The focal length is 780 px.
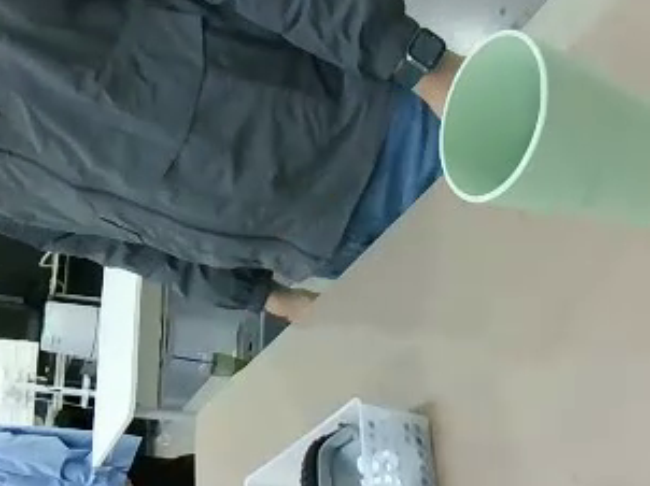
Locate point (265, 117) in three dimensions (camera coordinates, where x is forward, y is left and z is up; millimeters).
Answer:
(802, 62, 132)

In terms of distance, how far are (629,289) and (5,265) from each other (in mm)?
6530

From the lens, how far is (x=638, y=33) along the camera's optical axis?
503 millimetres

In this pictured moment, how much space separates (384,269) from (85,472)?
6.472 ft

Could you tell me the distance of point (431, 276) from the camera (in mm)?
703

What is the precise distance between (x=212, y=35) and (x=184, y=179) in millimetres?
156

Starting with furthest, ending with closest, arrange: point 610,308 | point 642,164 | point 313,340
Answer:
1. point 313,340
2. point 610,308
3. point 642,164

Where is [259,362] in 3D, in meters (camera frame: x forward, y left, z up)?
(1.078, 0.092, -0.168)

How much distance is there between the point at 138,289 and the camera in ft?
6.46

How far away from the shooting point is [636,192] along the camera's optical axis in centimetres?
38.3

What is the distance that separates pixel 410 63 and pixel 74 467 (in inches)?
83.61

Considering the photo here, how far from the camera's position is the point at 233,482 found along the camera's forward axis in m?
1.10

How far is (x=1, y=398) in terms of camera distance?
4705 millimetres

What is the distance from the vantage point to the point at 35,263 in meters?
6.39

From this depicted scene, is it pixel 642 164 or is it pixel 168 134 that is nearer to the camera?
pixel 642 164

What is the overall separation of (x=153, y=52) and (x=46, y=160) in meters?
0.17

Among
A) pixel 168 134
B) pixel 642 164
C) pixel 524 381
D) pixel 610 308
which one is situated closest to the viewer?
pixel 642 164

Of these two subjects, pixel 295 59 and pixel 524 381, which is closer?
pixel 524 381

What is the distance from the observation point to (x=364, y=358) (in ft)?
2.62

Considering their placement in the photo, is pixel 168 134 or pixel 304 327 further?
pixel 304 327

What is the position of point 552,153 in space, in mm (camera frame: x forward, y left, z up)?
(348, -105, 42)

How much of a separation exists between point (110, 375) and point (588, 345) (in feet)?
6.05

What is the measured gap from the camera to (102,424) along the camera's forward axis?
2206 millimetres
